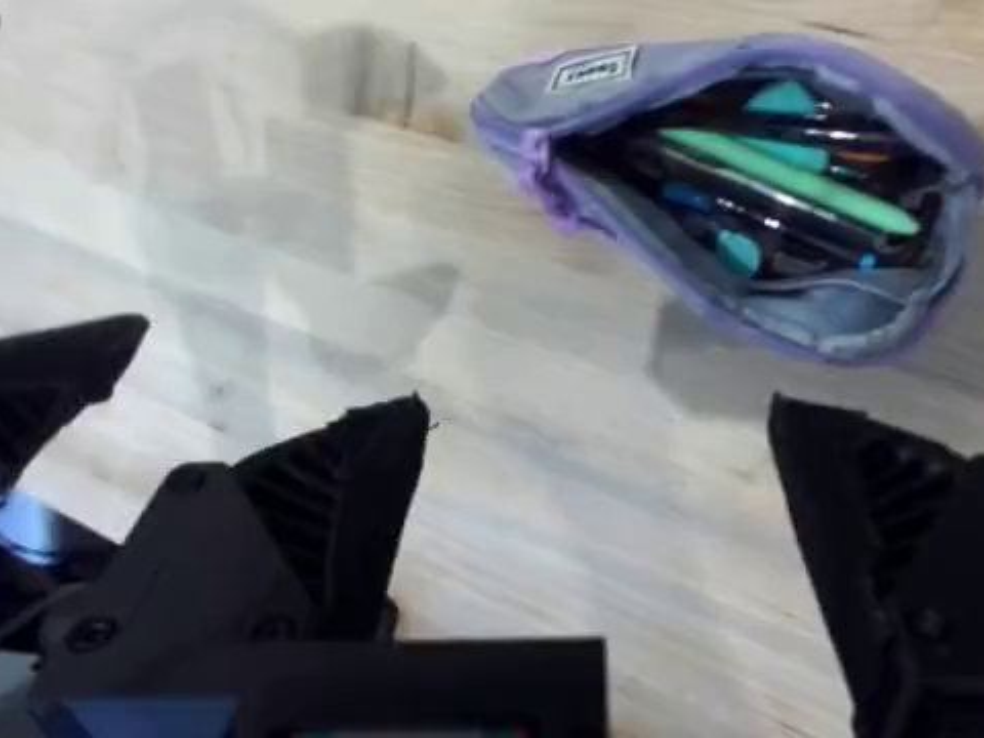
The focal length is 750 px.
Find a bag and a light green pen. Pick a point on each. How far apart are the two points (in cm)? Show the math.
Bag: pixel (736, 185), depth: about 31.6 cm
Light green pen: pixel (790, 183), depth: about 30.7 cm
Difference in the image plane: about 2.0 cm
Depth difference = 31.6 - 30.7 = 0.9 cm
Distance = sqrt(difference in the image plane^2 + depth difference^2) = sqrt(2.0^2 + 0.9^2) = 2.2 cm
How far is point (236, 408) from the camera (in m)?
0.507
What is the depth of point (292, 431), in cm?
49.0
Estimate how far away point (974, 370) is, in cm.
32.9
